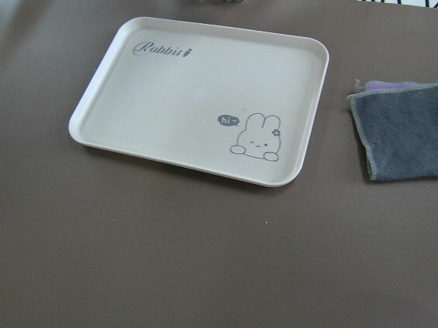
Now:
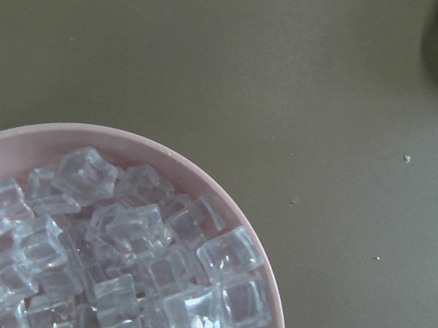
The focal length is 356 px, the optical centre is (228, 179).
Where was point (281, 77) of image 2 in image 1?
out of view
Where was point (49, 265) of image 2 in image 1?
out of view
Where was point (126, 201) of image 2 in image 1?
out of view
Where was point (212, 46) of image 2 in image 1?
out of view
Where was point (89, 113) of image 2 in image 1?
[353, 297]
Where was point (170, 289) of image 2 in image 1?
out of view
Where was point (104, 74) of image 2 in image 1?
[359, 265]
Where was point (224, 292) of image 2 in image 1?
out of view
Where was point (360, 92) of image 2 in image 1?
out of view
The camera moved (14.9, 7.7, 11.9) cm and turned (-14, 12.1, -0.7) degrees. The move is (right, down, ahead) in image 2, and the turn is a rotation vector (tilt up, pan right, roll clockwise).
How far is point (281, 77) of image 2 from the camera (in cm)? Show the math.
Match in image 1: out of view, so can't triangulate
Estimated depth ≈ 28.9 cm
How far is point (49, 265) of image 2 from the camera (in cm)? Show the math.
Match in image 1: out of view, so can't triangulate
Estimated depth ≈ 19.5 cm
